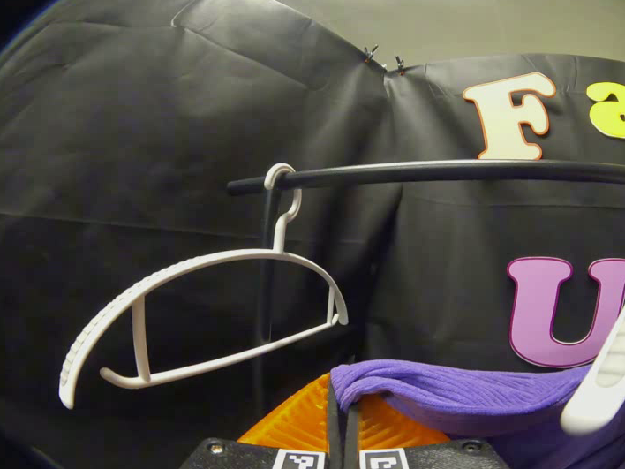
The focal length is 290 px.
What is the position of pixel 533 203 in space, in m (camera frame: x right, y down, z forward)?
(0.470, -0.082, 0.468)

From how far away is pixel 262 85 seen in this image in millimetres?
447

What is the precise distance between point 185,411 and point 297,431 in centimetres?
39.2

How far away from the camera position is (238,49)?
1.340 ft

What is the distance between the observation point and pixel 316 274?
0.50 meters

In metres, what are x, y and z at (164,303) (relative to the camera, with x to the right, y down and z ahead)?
(-0.184, 0.092, 0.304)

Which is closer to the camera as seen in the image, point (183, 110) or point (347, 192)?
point (183, 110)

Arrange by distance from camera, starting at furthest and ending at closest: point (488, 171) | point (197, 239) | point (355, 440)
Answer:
point (197, 239), point (488, 171), point (355, 440)

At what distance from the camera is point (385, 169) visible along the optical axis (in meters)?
0.20

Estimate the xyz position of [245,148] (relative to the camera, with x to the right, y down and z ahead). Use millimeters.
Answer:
(-104, -147, 405)

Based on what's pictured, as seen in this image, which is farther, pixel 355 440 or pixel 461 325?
pixel 461 325

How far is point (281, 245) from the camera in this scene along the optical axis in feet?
0.78

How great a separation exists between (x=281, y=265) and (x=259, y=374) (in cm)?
23.9

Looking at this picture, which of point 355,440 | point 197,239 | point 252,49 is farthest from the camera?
point 252,49

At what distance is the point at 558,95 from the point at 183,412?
3.595 ft

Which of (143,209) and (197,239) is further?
(197,239)

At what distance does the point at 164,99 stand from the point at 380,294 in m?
0.64

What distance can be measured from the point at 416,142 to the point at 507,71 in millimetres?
409

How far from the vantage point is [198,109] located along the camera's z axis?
1.129 feet

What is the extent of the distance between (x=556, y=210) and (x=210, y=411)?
2.582ft

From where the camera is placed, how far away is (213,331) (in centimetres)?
35.2

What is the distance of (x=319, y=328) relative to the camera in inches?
12.27

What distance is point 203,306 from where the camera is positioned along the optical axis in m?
0.34
